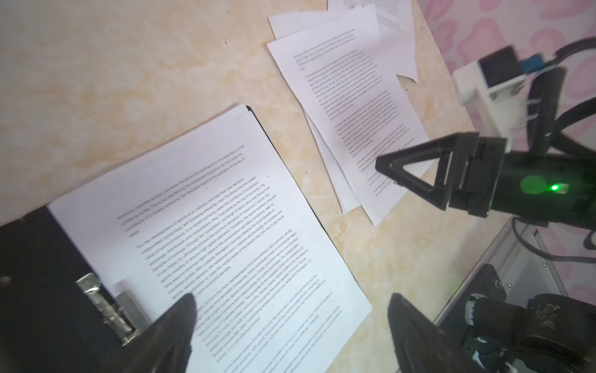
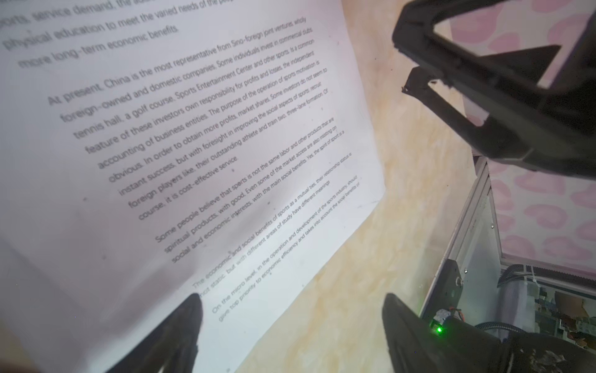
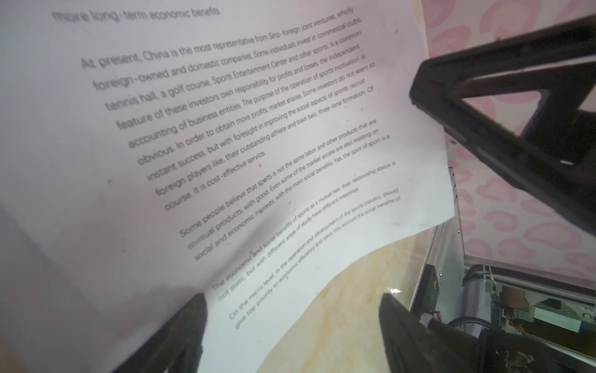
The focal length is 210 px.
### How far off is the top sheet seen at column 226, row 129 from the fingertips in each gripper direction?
Left by 1.2 in, up by 2.6 in and forward by 1.5 in

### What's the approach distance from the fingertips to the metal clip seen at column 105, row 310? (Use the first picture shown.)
Roughly 2.5 in

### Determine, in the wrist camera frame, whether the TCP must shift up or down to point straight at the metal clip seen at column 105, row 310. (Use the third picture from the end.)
Down

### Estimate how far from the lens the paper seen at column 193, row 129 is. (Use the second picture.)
Roughly 4.1 in

